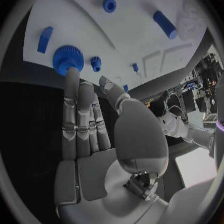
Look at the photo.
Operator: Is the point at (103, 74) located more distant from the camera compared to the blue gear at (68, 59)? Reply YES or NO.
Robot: YES
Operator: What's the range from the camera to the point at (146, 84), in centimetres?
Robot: 34.0
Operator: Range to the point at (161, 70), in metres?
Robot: 0.212
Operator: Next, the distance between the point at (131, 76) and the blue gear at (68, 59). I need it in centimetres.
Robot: 20.4
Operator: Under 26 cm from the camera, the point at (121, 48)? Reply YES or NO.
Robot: YES
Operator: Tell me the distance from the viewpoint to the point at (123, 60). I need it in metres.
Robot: 0.143
